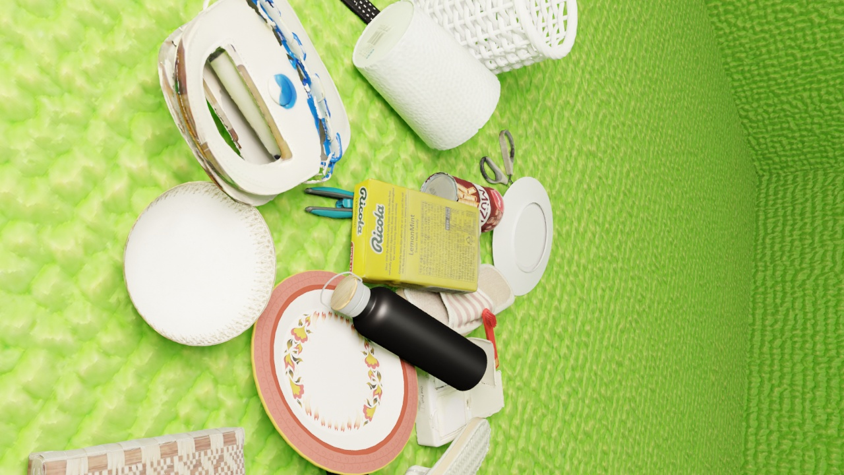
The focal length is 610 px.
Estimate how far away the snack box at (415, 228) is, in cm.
75.8
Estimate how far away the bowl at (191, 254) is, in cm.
54.3
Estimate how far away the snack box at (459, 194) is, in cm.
88.4
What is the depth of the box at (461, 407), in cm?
85.6
